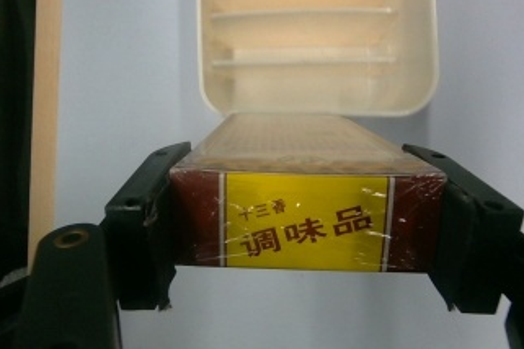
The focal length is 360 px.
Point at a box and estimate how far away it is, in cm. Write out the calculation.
Location: (304, 196)
Edges: (171, 187), (439, 195)
Span in the image = √((439 - 171)² + (195 - 187)²) = 268 px
Physical span ≈ 5.5 cm
Distance from the camera = focal length × physical span / span in the image = 360 × 5.5 / 268 = 7.4 cm
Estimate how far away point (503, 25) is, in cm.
29.4
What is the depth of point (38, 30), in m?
0.304
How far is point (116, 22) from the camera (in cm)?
30.1
